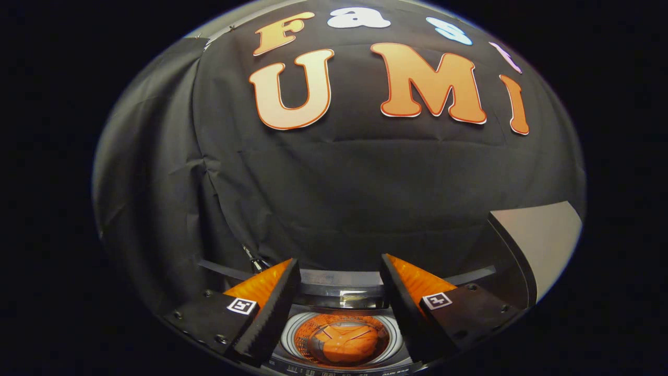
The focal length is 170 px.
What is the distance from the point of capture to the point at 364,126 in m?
0.47

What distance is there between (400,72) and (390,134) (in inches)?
9.54

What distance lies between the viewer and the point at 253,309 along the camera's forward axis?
0.200ft

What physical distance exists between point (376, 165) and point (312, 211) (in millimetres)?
311

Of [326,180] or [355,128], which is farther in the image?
[326,180]

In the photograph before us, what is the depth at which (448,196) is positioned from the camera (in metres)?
0.51

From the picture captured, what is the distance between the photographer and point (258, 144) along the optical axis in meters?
0.58

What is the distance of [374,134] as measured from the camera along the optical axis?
0.48 m

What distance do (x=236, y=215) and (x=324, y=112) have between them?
23.44 inches

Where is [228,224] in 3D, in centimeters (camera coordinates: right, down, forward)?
(-49.2, 15.1, 64.3)

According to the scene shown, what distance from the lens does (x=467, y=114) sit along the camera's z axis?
1.215 feet

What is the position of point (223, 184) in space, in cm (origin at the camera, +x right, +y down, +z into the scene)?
(-48.4, -4.9, 59.8)

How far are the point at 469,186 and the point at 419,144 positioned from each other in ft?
0.84

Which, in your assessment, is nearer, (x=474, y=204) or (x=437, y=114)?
(x=437, y=114)

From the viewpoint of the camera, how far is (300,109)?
0.48 meters

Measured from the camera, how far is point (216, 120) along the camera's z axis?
1.692ft

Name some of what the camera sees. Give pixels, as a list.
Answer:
- dark bar (224, 270)
- orange garment (344, 342)
- washing machine (340, 292)

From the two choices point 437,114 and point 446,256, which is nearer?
point 437,114
